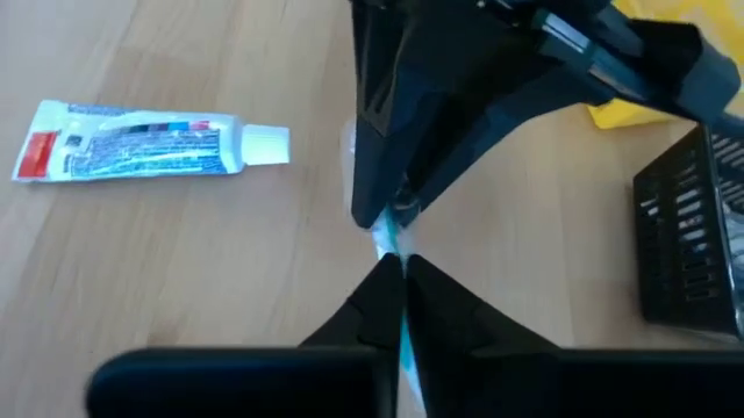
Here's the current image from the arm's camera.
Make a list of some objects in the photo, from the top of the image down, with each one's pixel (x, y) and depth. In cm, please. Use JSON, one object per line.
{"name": "white toothpaste tube", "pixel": [64, 142], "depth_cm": 14.7}
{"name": "black plastic basket", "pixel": [689, 201], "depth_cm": 18.6}

